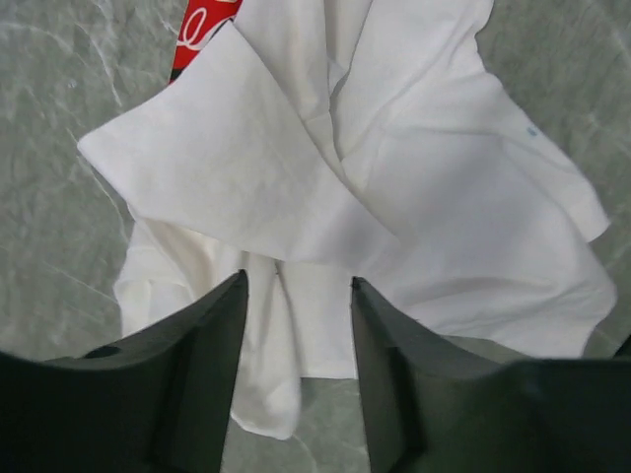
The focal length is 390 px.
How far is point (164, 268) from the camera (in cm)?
28.8
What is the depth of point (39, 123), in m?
0.296
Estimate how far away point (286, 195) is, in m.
0.242
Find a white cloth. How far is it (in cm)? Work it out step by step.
Location: (338, 140)
Opposite edges: (127, 258), (549, 140)
Apparent size = √((549 - 127)² + (258 - 140)²) = 438 px
Physical size ≈ 30.6 cm
Depth = focal length × physical size / apparent size = 390 × 30.6 / 438 = 27.2 cm
